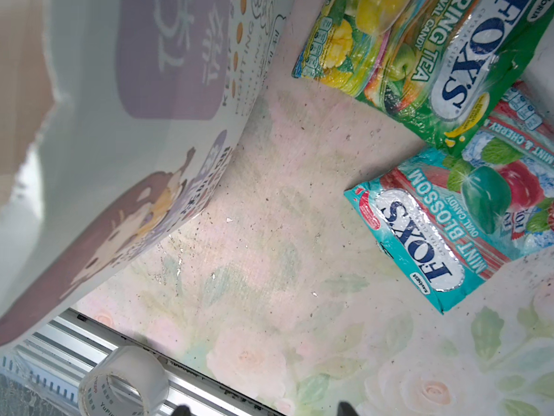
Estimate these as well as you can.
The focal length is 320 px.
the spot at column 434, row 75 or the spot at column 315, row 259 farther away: The spot at column 315, row 259.
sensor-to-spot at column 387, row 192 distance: 268 millimeters.
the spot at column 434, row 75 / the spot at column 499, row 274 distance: 179 millimeters.
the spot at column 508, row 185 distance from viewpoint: 245 millimeters.
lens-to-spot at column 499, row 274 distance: 297 millimeters.
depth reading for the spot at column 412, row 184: 260 millimeters.
